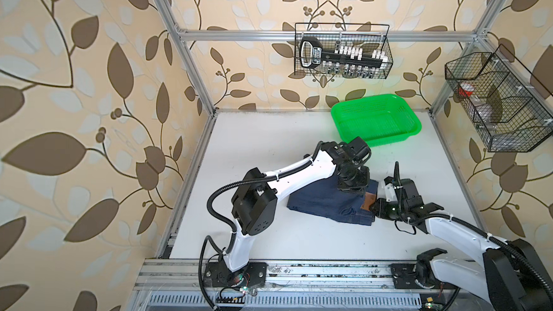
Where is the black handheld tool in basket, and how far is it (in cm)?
(312, 55), 86.7 cm
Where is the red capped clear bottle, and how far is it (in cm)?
(466, 89), 82.4 cm
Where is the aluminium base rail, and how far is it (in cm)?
(167, 283), 74.1 cm
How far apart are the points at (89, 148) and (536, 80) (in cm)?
122.8
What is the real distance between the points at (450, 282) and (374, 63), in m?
0.690
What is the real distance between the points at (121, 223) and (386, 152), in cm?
99.9
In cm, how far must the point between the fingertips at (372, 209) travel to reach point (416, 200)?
22.5
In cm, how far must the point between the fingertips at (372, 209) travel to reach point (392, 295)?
27.3
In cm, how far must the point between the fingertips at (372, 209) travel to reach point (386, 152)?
28.8
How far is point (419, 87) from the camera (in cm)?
115.1
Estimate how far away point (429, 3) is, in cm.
85.4
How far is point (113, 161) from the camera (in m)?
0.651
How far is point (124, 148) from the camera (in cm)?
70.1
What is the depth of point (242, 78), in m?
1.117
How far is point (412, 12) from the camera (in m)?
0.876
